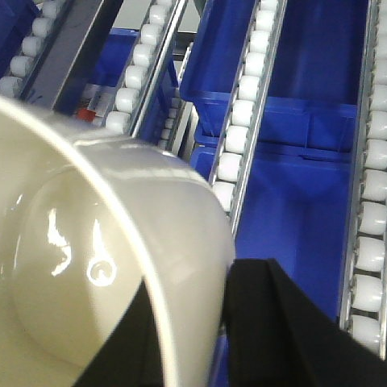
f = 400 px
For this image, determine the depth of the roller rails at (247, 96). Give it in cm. Estimated at 46.7 cm.
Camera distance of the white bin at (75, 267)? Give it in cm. The camera is 17.3 cm from the white bin at (75, 267).
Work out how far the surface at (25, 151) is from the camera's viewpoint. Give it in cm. I'd estimate 15.1 cm.
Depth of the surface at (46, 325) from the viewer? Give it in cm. Roughly 17.3 cm.
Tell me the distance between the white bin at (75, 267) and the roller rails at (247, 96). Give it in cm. About 34.7 cm apart.
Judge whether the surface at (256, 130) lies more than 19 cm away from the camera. Yes.
